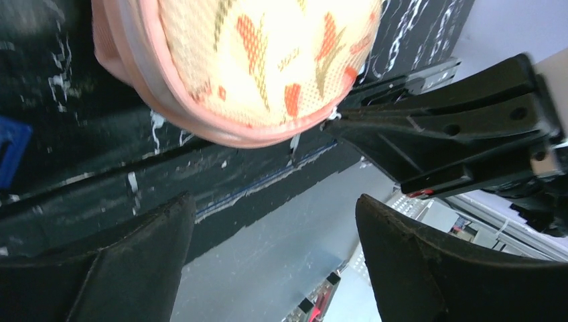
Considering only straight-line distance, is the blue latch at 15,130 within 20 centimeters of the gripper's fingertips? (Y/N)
Y.
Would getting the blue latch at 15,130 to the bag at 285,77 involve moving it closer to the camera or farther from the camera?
Farther.
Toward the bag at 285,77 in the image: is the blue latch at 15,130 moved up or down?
Up.
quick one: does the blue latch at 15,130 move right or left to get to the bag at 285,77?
Right.
